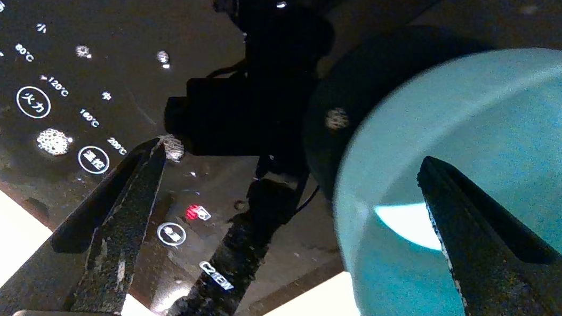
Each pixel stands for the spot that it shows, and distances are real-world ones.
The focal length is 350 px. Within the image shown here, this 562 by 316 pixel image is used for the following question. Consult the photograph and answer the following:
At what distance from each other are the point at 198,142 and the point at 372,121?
0.217 feet

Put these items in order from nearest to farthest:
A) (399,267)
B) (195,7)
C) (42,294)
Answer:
(42,294) < (195,7) < (399,267)

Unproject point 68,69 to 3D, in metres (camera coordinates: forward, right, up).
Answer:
(0.121, -0.076, 0.032)

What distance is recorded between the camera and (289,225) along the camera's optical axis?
15.4 cm

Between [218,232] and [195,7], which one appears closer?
[195,7]

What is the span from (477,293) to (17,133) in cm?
16.3

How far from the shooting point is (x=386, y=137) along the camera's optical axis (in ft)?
0.35

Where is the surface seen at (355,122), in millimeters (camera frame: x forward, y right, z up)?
(136, 29, 14)

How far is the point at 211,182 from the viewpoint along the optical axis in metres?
0.14

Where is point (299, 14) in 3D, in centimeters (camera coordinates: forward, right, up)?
(11.9, 0.6, 4.8)

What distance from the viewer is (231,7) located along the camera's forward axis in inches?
4.59

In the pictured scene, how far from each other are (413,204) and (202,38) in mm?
111

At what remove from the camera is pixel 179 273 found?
0.535 ft

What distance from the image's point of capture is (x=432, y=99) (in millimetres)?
101

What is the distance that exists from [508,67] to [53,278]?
118mm

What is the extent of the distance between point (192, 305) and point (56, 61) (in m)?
0.13

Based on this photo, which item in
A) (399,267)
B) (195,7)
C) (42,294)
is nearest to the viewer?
(42,294)

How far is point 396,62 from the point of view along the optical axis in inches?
5.02

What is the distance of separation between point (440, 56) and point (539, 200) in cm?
8.1

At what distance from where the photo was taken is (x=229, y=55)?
0.12 metres

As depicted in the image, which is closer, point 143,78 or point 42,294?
point 42,294

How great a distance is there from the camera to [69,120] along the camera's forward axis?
0.13 m

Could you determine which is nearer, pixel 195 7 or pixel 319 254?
pixel 195 7
